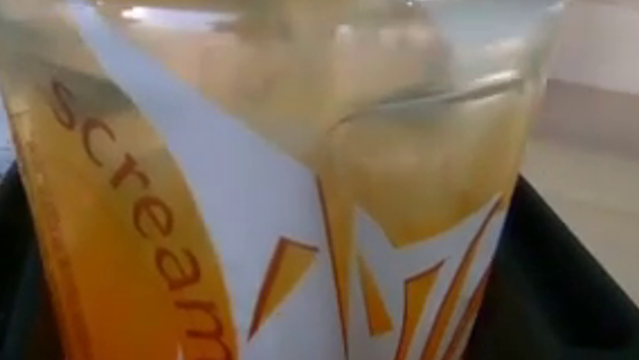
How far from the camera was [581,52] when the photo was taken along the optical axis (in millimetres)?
712

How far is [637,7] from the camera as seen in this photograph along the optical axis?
673 mm

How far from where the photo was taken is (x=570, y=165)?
588 mm

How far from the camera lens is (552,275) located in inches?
3.89

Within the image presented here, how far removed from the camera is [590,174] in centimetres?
57.8

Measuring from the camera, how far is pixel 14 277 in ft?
0.29

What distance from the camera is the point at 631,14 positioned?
0.68 metres

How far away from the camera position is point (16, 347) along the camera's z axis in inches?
3.05
